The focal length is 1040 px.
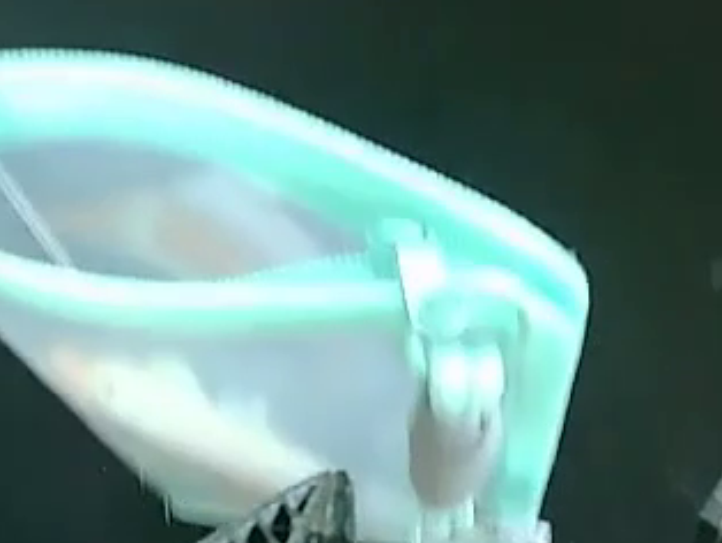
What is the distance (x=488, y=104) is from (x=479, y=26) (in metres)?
0.043

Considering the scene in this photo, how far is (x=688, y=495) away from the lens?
372 mm

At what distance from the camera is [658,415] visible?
38.9 cm

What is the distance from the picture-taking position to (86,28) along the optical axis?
488 mm

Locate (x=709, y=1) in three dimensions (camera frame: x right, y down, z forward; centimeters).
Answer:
(15.9, -12.3, 48.2)

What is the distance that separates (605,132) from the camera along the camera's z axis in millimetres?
453

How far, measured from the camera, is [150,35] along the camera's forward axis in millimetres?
486

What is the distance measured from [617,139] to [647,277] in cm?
6.8

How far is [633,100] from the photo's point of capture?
0.459 meters

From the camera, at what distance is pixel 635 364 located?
40.0 centimetres

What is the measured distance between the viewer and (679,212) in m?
0.432

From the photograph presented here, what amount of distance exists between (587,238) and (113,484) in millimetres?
210

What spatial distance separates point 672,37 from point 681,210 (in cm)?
9.0

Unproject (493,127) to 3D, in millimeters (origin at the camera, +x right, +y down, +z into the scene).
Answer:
(58, -62, 458)

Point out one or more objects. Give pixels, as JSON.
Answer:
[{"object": "zipper slider", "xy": [447, 413]}, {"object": "pouch", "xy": [242, 314]}]
